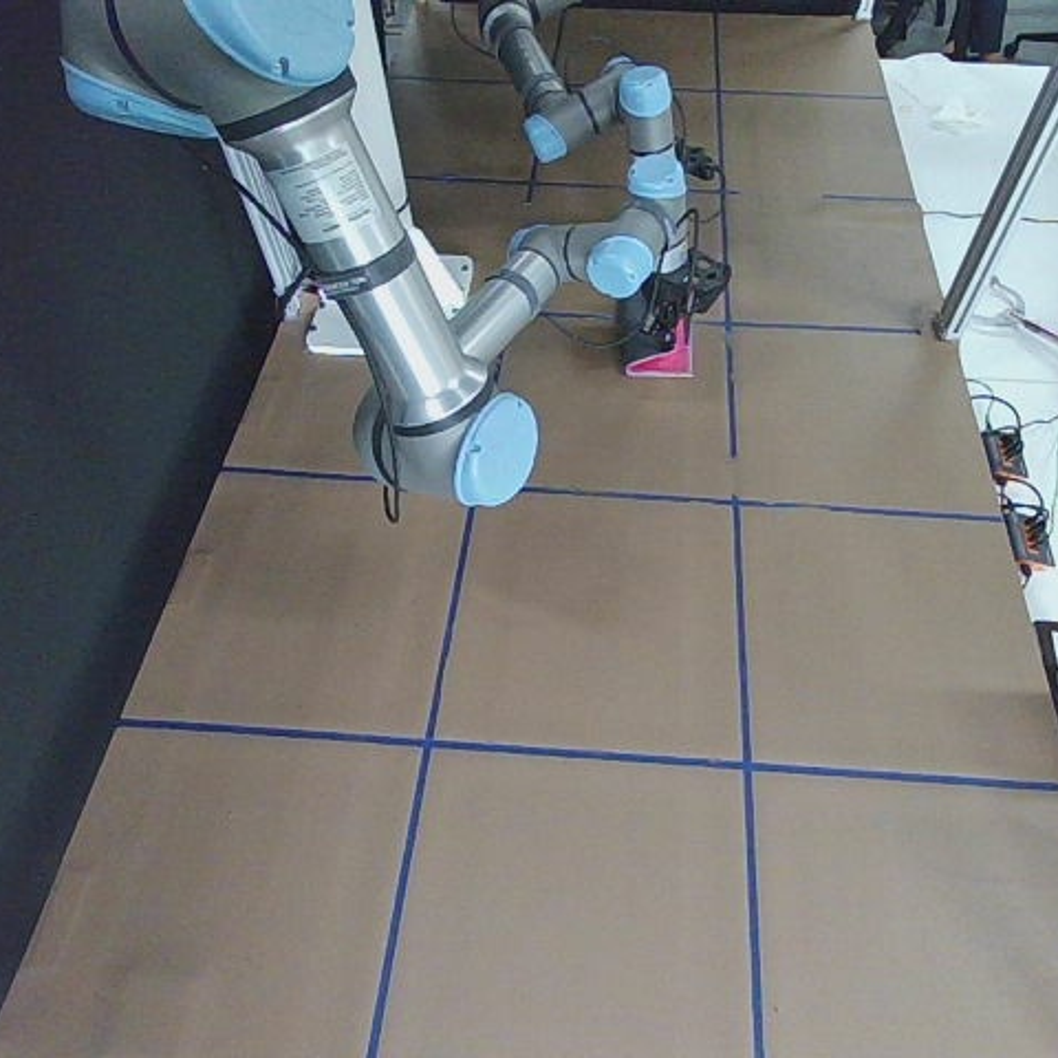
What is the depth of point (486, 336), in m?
1.011
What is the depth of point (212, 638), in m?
1.105
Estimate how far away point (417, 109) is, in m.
1.877
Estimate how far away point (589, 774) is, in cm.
99.8
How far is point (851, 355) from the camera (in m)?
1.419
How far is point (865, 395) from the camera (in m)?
1.363
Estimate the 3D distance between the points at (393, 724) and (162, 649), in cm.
34.1
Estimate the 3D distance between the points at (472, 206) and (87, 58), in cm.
107.2
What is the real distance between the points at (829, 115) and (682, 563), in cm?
127.5
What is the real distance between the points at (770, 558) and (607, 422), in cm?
35.0
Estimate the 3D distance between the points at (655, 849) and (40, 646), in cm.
79.7
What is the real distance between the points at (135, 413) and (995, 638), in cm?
125.2
